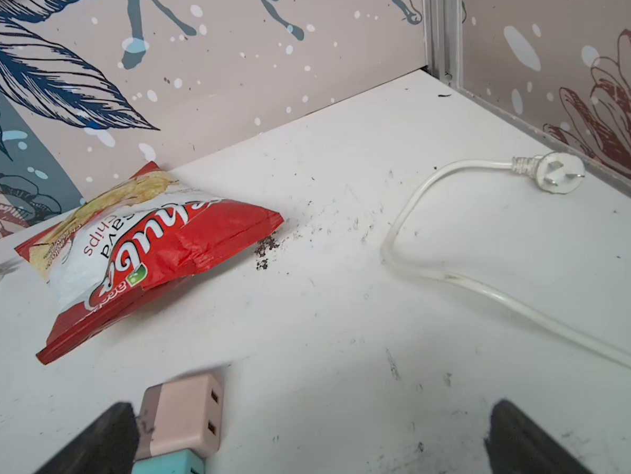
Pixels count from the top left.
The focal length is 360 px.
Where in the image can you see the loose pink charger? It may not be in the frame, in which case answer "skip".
(x=185, y=414)

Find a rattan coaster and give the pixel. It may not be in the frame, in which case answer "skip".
skip

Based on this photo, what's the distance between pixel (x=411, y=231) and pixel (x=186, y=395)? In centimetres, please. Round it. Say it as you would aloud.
Twenty-one centimetres.

